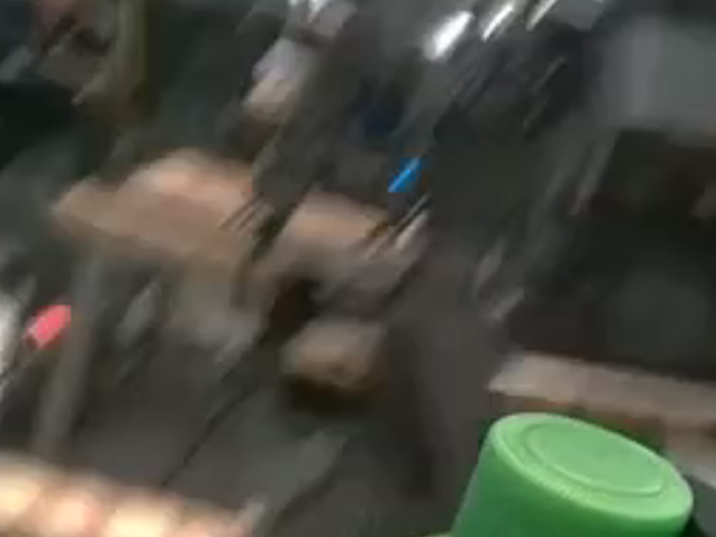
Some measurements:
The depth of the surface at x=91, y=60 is 426 cm.
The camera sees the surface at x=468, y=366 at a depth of 20 cm.
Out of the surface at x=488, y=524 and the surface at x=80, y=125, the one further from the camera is the surface at x=80, y=125.
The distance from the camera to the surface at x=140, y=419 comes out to 247 cm.
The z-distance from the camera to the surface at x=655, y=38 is 22 cm.
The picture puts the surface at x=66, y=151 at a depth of 423 cm.
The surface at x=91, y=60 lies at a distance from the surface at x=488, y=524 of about 443 cm.
